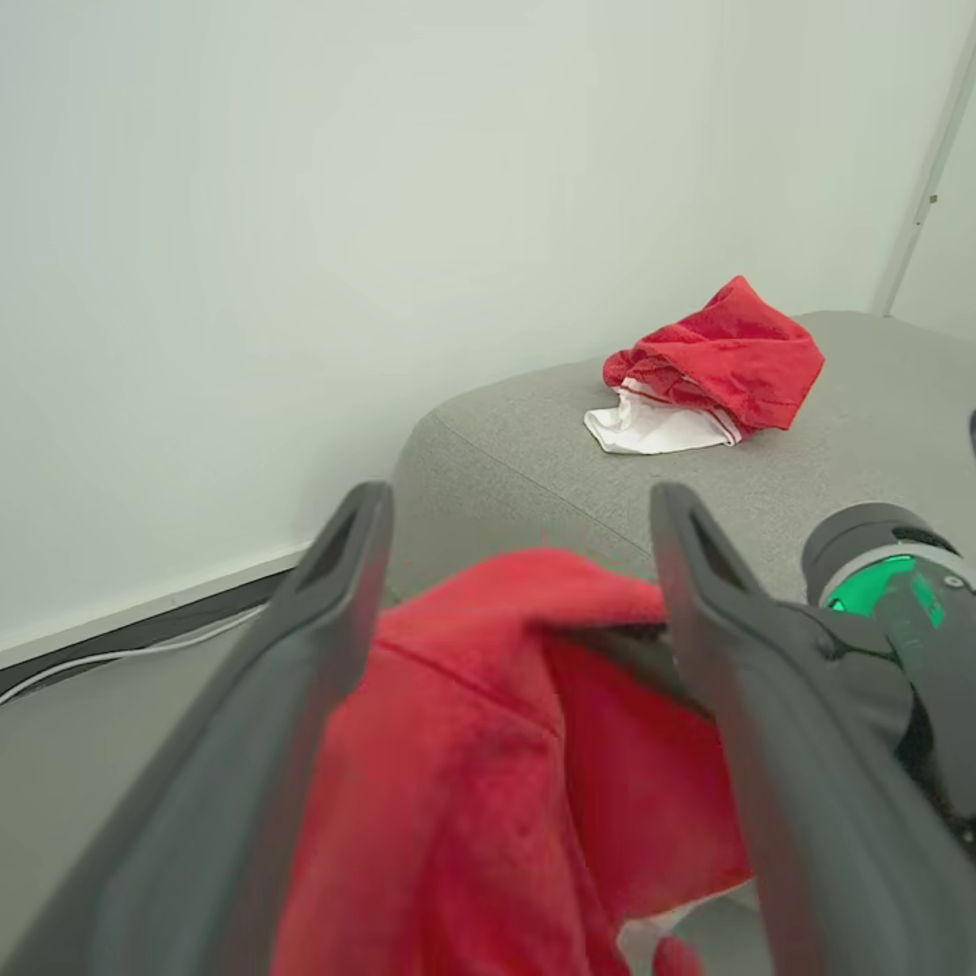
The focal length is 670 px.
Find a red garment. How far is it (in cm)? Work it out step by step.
Position in the image: (731, 361)
Edges: (696, 409), (746, 281)
Apparent span = √((746 - 696)² + (409 - 281)²) = 137 px
True span ≈ 11.4 cm
Depth = focal length · true span / apparent span = 670 · 11.4 / 137 = 55.8 cm
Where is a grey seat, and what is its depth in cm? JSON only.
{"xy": [507, 479], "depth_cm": 54.3}
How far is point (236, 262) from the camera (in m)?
0.58
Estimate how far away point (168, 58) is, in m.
0.47
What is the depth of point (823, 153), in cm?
114.1
